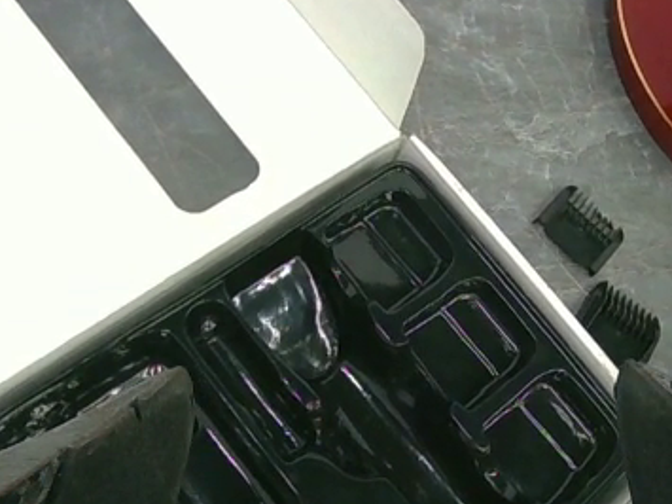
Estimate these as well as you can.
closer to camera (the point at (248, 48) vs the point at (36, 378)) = point at (36, 378)
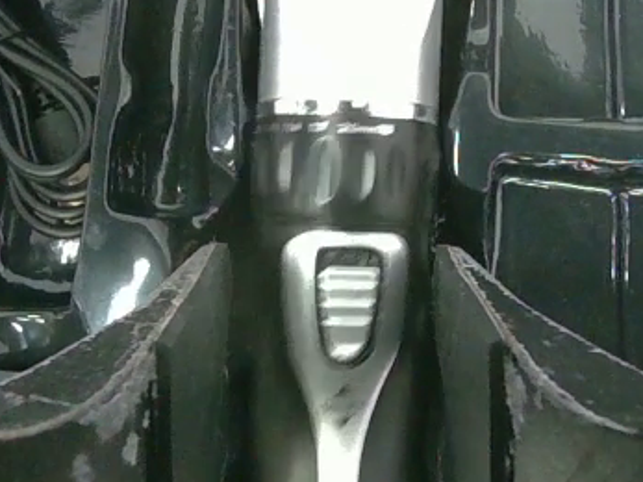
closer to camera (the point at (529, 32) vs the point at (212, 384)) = point at (212, 384)
